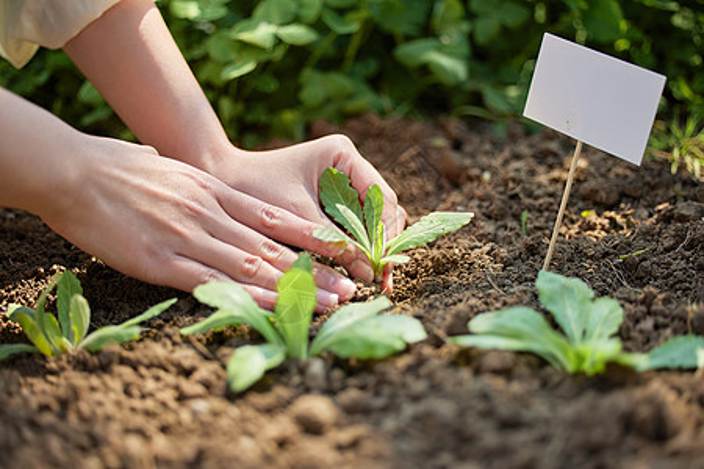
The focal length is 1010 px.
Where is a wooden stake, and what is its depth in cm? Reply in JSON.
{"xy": [562, 205], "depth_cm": 63.9}
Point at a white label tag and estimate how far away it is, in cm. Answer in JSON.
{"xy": [593, 97], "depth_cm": 61.4}
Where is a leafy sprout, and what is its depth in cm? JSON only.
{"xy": [294, 325], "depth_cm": 55.0}
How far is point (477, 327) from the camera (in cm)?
53.7
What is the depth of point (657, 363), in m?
0.52
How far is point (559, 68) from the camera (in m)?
0.63
